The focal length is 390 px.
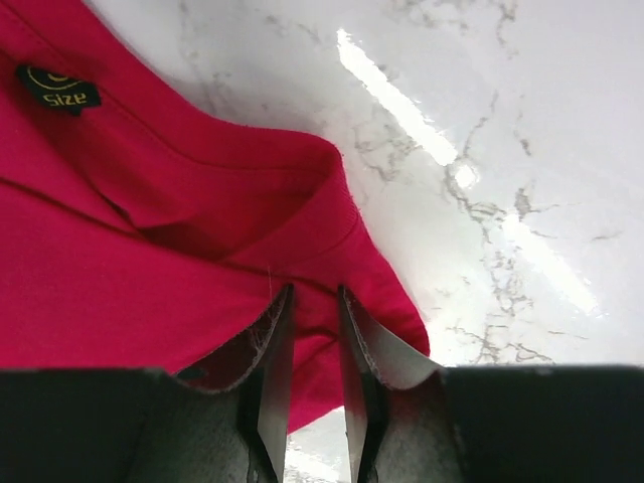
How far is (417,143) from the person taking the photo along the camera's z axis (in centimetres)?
12.7

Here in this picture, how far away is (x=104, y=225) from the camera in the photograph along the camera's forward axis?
12.6cm

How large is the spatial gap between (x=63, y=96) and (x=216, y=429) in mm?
101

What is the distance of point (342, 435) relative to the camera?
20.2cm

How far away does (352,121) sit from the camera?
0.12 m

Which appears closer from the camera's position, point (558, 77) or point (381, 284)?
point (558, 77)

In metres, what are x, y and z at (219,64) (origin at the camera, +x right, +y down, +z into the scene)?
(-0.028, -0.050, 0.111)

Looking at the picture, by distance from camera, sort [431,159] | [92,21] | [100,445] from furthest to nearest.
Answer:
[431,159] → [92,21] → [100,445]

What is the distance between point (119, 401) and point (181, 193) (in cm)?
9.9

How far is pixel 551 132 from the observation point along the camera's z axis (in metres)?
0.13

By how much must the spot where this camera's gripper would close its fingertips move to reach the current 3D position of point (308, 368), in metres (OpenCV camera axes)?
(-0.003, 0.033, 0.018)

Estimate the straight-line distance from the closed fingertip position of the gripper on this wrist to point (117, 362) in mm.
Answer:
85

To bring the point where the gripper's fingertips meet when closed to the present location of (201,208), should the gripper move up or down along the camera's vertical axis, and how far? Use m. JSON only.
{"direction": "up", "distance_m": 0.032}

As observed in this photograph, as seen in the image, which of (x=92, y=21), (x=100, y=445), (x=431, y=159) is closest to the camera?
(x=100, y=445)

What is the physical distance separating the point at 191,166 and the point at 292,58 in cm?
4.4

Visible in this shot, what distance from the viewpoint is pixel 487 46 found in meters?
0.11

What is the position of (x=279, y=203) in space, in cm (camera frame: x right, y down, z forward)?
(-1.4, -1.3, 13.0)

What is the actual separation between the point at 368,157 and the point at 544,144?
0.195 ft

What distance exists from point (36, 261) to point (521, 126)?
0.542ft

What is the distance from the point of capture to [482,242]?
14.8 centimetres

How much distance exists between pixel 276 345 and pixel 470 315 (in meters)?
0.10

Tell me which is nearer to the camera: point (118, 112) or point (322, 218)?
point (118, 112)

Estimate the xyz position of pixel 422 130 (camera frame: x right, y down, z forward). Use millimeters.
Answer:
(32, -36, 125)

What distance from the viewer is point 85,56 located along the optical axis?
103mm

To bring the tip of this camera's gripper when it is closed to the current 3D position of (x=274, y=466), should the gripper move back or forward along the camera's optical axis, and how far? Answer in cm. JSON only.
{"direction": "back", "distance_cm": 4.3}

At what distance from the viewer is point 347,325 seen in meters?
0.12
